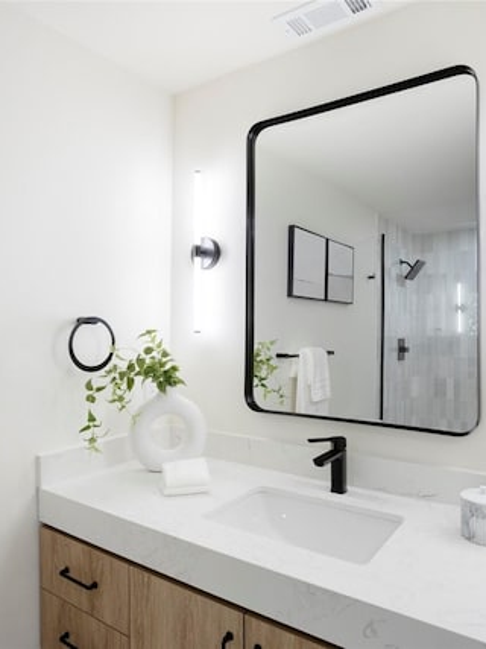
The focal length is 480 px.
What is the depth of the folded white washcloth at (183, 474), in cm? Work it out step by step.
Edge pixels: (162, 477), (210, 477)
Real size ≈ 14.7 cm
Size in the image = 210 − 162 = 48 px
Depth = focal length × real size ÷ size in the image = 480 × 14.7 ÷ 48 = 147.0 cm
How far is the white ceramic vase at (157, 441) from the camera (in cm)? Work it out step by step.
Edge pixels: (130, 442), (203, 415)
Real size ≈ 27.0 cm
Size in the image = √((203 − 130)² + (442 − 415)²) = 78 px
Depth = focal length × real size ÷ size in the image = 480 × 27.0 ÷ 78 = 166.2 cm
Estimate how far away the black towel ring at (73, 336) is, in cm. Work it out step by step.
Edge pixels: (91, 316), (91, 373)
Real size ≈ 19.3 cm
Size in the image = 373 − 316 = 57 px
Depth = focal length × real size ÷ size in the image = 480 × 19.3 ÷ 57 = 162.5 cm
